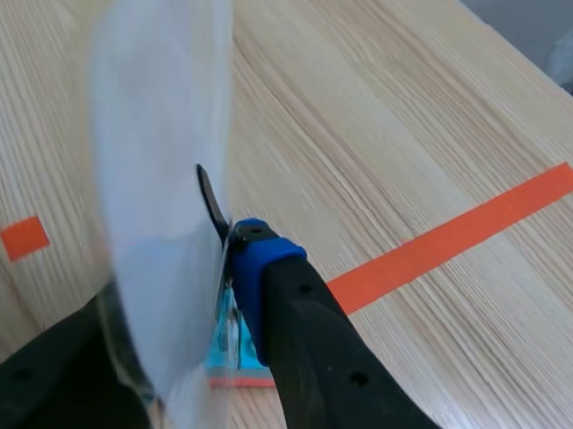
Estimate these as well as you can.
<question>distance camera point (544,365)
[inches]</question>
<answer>It's roughly 9in from the lens.</answer>
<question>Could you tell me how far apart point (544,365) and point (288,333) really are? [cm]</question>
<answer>Straight line: 20cm.</answer>
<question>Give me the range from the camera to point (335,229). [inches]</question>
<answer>Looks like 10in.</answer>
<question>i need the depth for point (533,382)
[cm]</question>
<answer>The depth is 22cm.</answer>
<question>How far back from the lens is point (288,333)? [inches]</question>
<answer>That's 3in.</answer>
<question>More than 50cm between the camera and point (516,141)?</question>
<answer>nope</answer>
